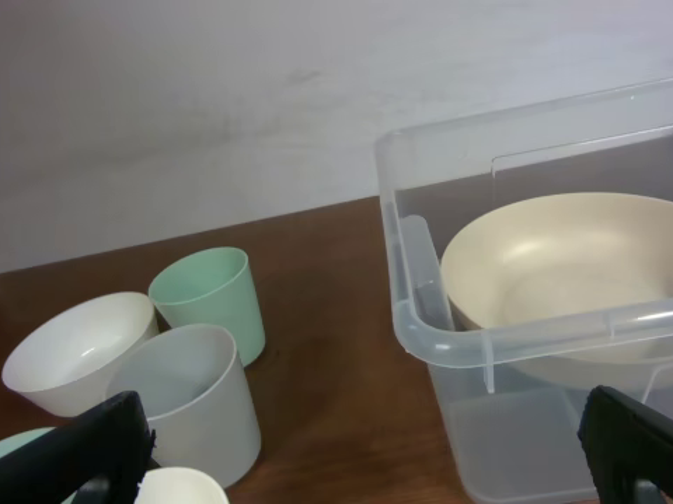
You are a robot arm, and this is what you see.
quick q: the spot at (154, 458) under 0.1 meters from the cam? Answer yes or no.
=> no
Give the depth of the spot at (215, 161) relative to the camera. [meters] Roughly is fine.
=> About 0.60 meters from the camera.
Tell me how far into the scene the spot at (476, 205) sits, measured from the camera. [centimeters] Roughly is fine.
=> Maybe 40 centimeters.
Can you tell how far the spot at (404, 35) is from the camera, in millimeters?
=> It's roughly 529 millimeters from the lens.
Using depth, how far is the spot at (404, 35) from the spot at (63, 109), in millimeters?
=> Roughly 420 millimeters.
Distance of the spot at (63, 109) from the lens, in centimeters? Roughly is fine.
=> Close to 57 centimeters.
